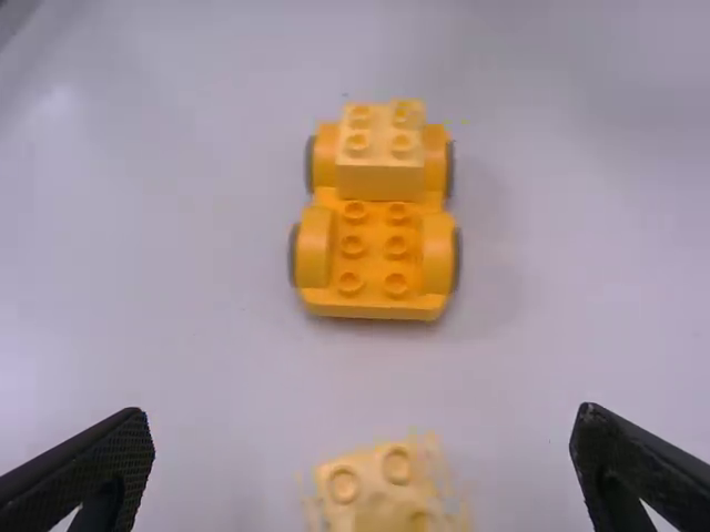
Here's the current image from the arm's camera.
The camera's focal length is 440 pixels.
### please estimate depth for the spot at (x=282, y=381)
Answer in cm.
15.8 cm

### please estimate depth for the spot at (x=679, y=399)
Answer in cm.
14.9 cm

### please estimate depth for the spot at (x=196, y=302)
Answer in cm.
17.6 cm

